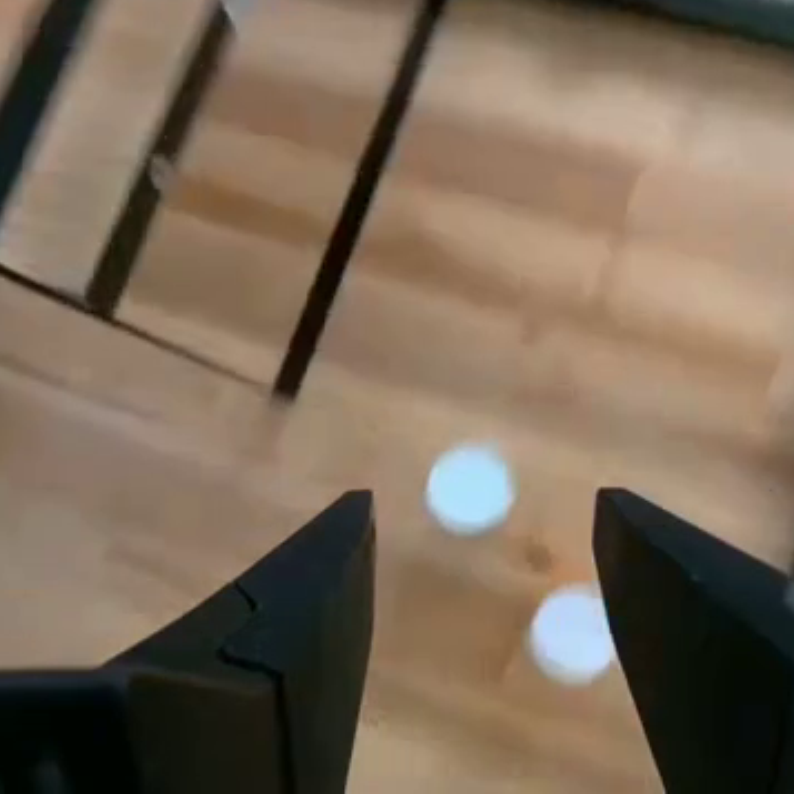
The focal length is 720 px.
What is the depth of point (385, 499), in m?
0.29
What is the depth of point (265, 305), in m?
0.31
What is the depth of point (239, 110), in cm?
32.8
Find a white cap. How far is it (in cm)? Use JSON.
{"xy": [570, 637], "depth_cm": 27.5}
